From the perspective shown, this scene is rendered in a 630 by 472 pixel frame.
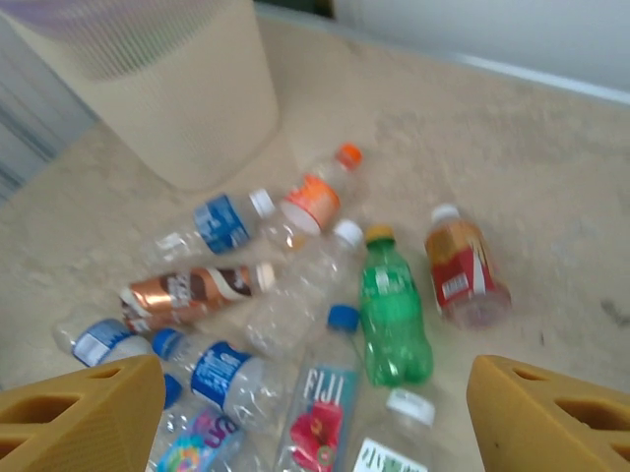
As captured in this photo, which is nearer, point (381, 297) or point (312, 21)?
point (381, 297)

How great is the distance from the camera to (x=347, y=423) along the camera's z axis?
321mm

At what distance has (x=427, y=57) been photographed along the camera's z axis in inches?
23.67

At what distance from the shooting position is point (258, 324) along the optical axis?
1.236 ft

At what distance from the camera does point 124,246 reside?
0.523m

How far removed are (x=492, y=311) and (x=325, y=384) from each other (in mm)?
160

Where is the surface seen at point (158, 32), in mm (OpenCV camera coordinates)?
(-145, -189, 362)

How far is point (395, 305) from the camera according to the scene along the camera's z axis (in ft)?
1.150

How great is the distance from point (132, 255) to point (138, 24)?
287 mm

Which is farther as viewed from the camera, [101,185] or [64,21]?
[101,185]

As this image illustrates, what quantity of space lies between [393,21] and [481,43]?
6.73 inches

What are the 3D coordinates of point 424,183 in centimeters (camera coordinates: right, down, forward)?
(13.9, -6.2, 48.1)

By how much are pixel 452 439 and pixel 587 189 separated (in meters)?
0.313

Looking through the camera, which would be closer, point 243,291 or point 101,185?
point 243,291

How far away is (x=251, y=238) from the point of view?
18.87 inches

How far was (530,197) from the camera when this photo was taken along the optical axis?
443mm

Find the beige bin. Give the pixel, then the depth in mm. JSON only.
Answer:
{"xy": [187, 98], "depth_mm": 425}

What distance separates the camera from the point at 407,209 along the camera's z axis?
0.466m
